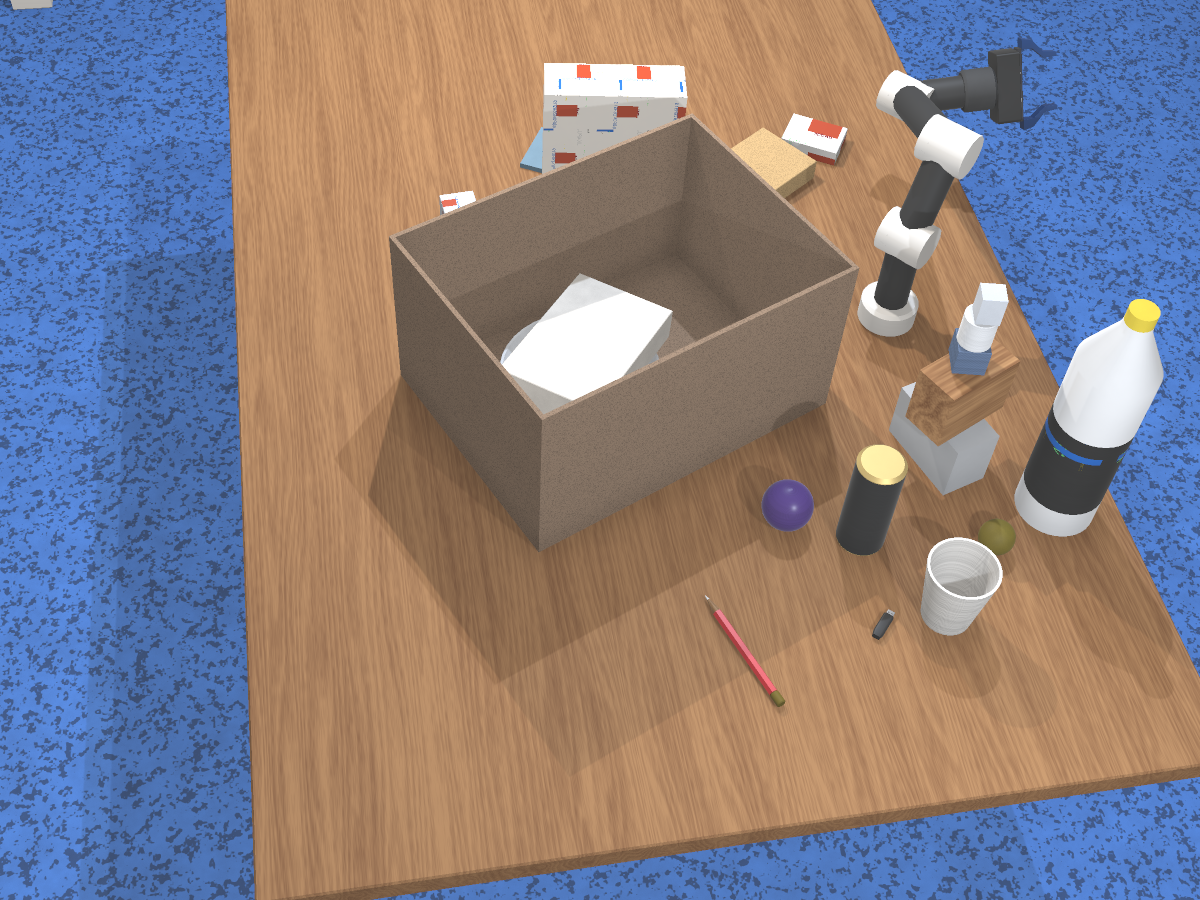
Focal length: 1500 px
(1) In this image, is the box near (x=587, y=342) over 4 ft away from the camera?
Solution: Yes.
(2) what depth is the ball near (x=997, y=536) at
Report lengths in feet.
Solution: 5.3 ft.
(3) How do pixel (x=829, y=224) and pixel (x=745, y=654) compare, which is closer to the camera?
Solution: Pixel (x=745, y=654).
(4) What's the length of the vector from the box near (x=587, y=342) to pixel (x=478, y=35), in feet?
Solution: 2.3 ft.
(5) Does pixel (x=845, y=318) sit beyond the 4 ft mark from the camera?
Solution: Yes.
